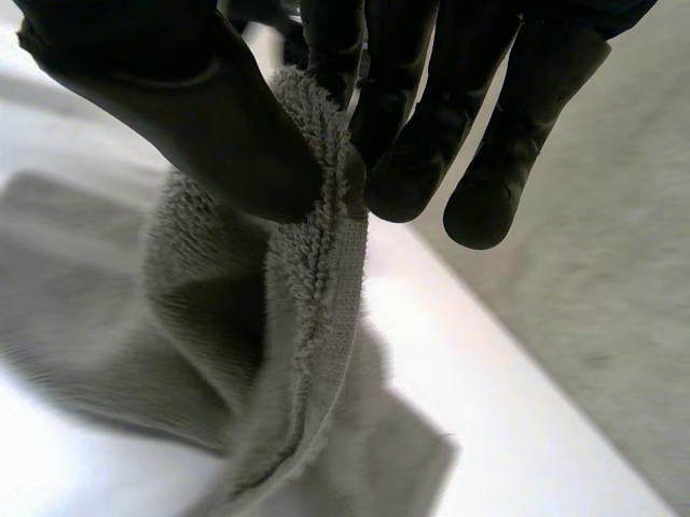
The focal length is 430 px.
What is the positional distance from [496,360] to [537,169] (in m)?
0.313

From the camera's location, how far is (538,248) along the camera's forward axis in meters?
0.677

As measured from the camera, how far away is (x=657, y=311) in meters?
0.565

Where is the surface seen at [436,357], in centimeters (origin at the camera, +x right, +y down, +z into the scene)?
(11.7, 12.7, 52.6)

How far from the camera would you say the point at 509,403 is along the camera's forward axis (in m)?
0.546

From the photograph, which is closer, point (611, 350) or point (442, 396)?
point (442, 396)

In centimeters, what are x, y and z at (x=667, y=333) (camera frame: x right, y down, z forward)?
(43.3, 10.4, 55.7)

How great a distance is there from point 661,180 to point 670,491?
410 millimetres

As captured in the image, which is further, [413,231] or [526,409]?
[413,231]

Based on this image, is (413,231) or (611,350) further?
(413,231)

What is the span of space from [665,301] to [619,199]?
150 millimetres

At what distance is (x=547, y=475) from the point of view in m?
0.478

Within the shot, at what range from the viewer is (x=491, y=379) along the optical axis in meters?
0.561

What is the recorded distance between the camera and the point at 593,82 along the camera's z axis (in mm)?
628

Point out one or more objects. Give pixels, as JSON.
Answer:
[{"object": "towel", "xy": [314, 280]}]

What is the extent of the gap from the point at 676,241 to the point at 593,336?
16.7 centimetres

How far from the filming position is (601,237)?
0.615 m

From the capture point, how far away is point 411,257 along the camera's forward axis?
0.718 metres
